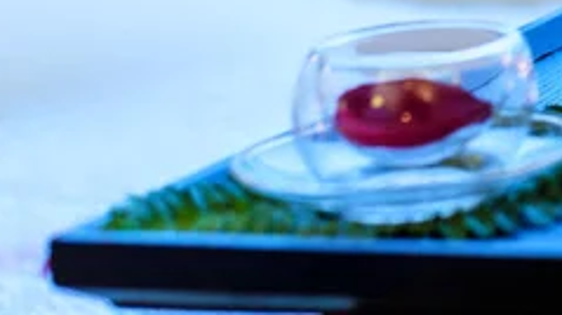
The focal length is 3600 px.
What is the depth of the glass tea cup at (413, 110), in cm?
100.0
